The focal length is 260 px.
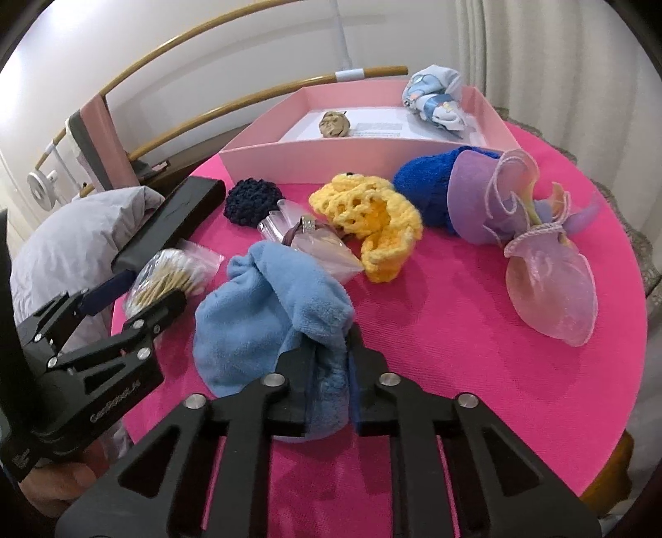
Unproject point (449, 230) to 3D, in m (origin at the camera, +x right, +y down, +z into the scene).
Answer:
(0.084, -0.025, 0.162)

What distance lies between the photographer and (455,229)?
0.138 meters

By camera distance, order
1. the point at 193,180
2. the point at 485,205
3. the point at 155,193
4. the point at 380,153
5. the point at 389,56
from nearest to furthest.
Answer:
the point at 485,205
the point at 380,153
the point at 193,180
the point at 155,193
the point at 389,56

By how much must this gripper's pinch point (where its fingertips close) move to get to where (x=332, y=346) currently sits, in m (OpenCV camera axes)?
(0.001, -0.005, -0.030)

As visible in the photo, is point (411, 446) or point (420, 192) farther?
point (420, 192)

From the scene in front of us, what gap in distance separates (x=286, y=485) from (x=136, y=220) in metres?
0.661

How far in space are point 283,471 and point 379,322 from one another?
0.316 ft

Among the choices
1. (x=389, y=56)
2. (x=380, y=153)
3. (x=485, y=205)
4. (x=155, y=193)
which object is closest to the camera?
(x=485, y=205)

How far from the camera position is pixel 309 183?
0.764 ft

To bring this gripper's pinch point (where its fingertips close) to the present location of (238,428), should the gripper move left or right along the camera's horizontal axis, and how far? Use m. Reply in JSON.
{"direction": "left", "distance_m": 0.024}

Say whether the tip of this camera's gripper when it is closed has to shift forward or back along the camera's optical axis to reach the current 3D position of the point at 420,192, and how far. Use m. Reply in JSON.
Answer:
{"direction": "forward", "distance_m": 0.020}

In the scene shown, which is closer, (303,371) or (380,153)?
(303,371)

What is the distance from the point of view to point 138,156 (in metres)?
1.016

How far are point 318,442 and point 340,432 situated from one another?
0.47 inches

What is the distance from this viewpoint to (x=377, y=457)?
0.306 feet

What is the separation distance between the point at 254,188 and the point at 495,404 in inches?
9.16

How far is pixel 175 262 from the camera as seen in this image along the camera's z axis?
0.158 m

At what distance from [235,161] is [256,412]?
0.243 meters

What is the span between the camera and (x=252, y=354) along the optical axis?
0.383ft

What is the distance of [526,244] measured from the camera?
89 millimetres

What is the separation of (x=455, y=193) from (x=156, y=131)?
1773 mm

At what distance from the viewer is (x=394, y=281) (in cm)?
15.2

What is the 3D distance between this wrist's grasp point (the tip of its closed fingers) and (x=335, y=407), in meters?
0.040

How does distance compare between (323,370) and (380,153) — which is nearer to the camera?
(323,370)

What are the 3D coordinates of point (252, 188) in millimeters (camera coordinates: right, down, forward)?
(-67, -70, 212)

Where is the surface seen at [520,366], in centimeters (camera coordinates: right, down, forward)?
(10.3, 5.3, 10.1)

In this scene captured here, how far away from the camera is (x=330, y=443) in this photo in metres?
0.102
